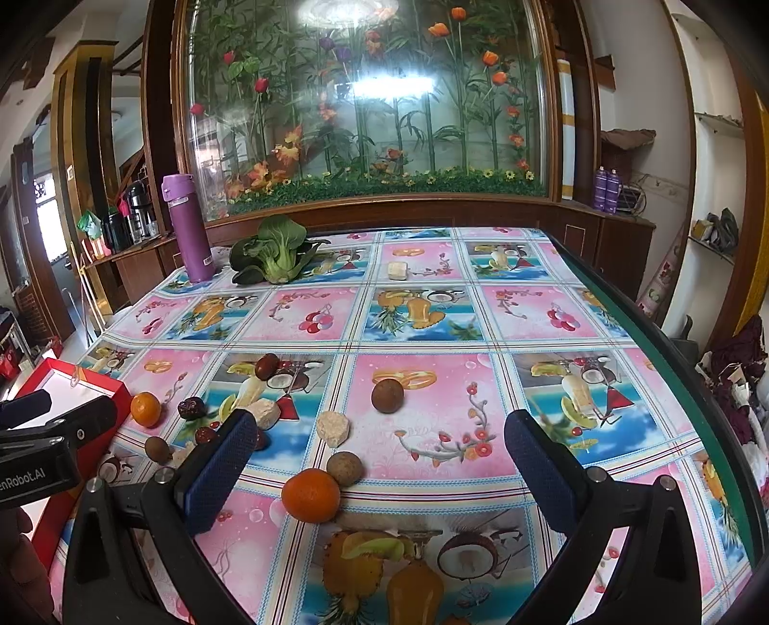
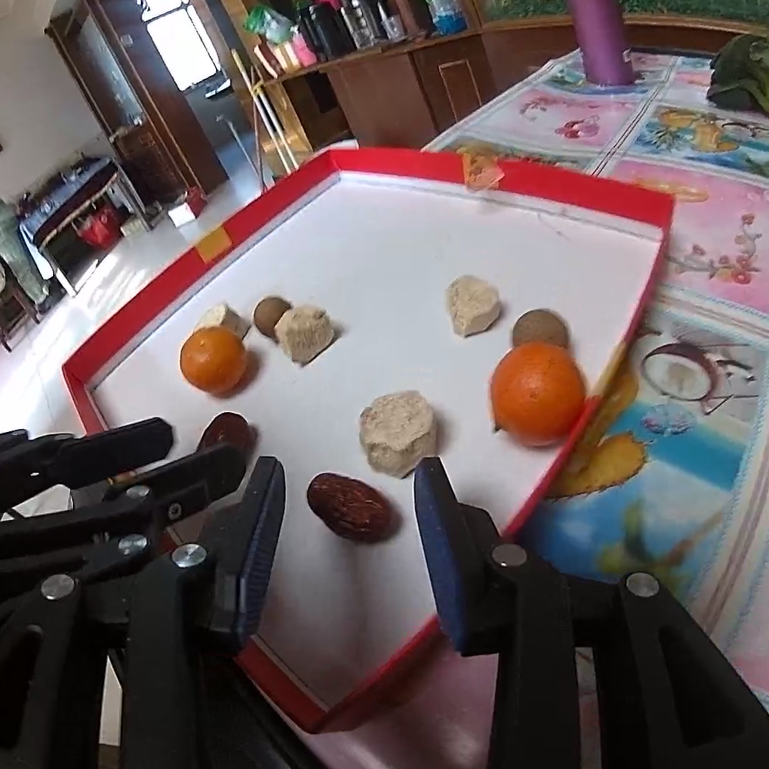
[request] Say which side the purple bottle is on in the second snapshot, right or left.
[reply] right
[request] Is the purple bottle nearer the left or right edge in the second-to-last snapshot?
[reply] left
